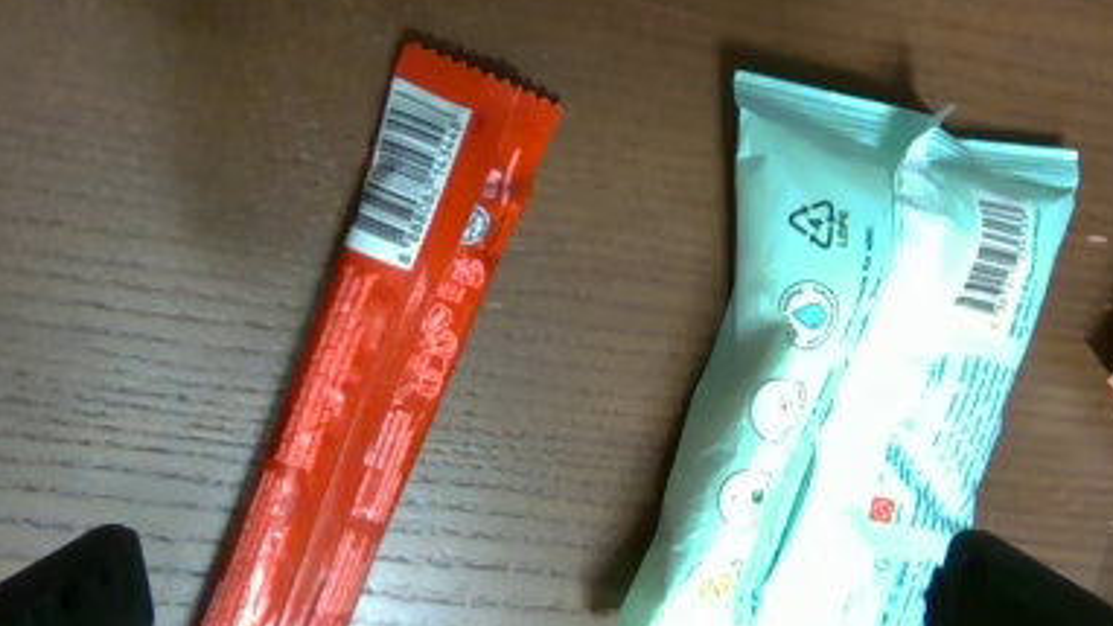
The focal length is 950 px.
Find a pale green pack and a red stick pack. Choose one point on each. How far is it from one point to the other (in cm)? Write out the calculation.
Pale green pack: at (904, 222), depth ≈ 18.3 cm
Red stick pack: at (461, 141), depth ≈ 17.9 cm
Offset across the image ≈ 8.7 cm
Depth offset = 18.3 - 17.9 = 0.4 cm
Straight-line distance = √(offset across the image² + depth offset²) = √(8.7² + 0.4²) = 8.7 cm
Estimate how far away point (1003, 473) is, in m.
0.23
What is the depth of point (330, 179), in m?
0.18
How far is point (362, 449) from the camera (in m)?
0.19
